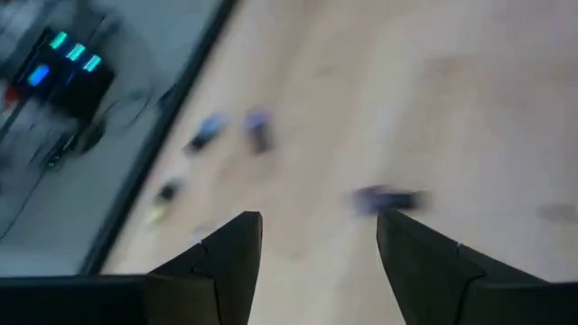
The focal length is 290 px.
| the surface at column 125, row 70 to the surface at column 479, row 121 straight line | 91.9 in |
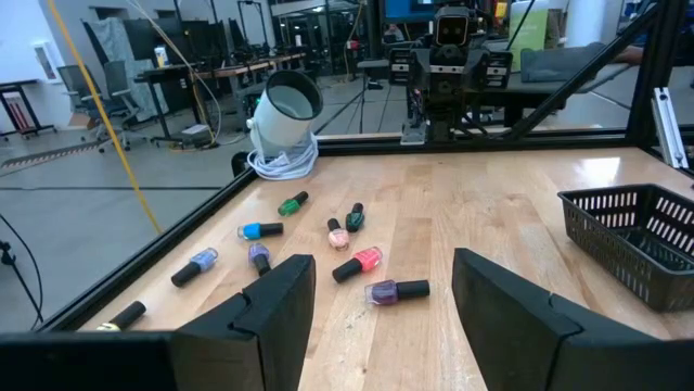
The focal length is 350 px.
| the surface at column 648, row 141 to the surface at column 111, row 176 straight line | 160.5 in |
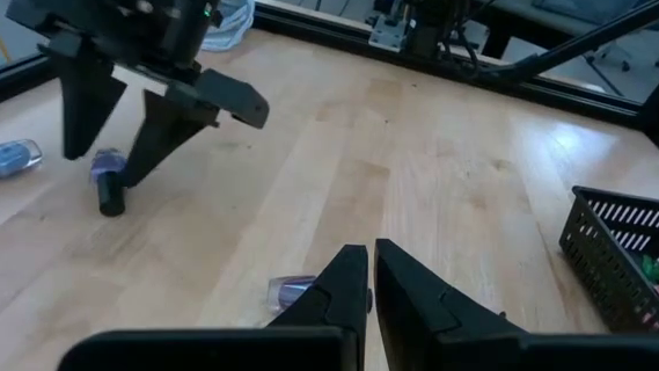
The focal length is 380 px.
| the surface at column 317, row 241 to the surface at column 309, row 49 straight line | 15.4 in |
